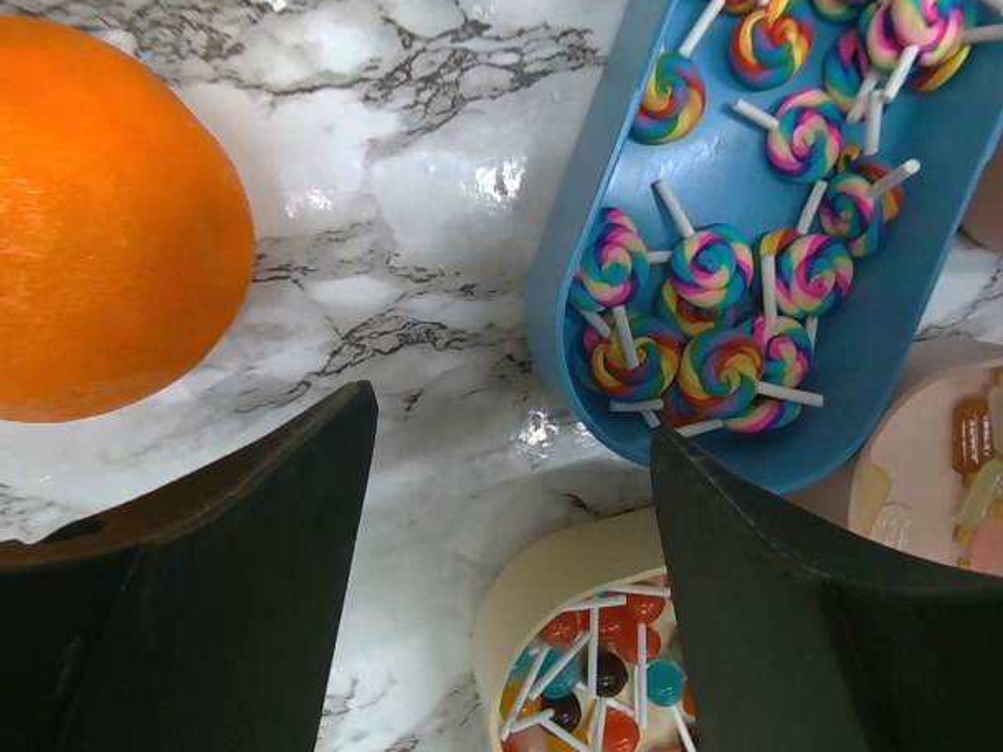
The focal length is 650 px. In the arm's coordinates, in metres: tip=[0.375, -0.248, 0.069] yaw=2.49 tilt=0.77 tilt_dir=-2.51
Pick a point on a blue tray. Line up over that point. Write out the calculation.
Blue tray: pixel (949, 128)
Spot straight below the gripper: (471, 403)
Offset right in the picture ≈ 0.134 m
Offset up in the picture ≈ 0.080 m
Picture right, in the arm's axes = (cos(yaw), sin(yaw)) = (cos(2.49), sin(2.49)) = (-0.795, 0.606)
Picture up, in the arm's axes = (-sin(yaw), cos(yaw)) = (-0.606, -0.795)
Move = offset right * picture right + offset up * picture up = 0.134 * (-0.795, 0.606) + 0.080 * (-0.606, -0.795) = (-0.155, 0.018) m
New position = tip + move = (0.375, -0.248) + (-0.155, 0.018) = (0.220, -0.230) m
Distance to move = sqrt((-0.155)^2 + 0.018^2) = 0.156 m
Lined up before moving (within 0.02 m)? 0.156 >= 0.02, so no
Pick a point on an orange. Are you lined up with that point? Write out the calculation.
Orange: pixel (126, 223)
Spot straight below the gripper: (471, 403)
Offset right in the picture ≈ -0.069 m
Offset up in the picture ≈ 0.048 m
Picture right, in the arm's axes = (cos(yaw), sin(yaw)) = (cos(2.49), sin(2.49)) = (-0.795, 0.606)
Picture up, in the arm's axes = (-sin(yaw), cos(yaw)) = (-0.606, -0.795)
Move = offset right * picture right + offset up * picture up = -0.069 * (-0.795, 0.606) + 0.048 * (-0.606, -0.795) = (0.026, -0.080) m
New position = tip + move = (0.375, -0.248) + (0.026, -0.080) = (0.401, -0.328) m
Distance to move = sqrt(0.026^2 + (-0.080)^2) = 0.084 m
Lined up (within 0.02 m)? 0.084 >= 0.02, so no
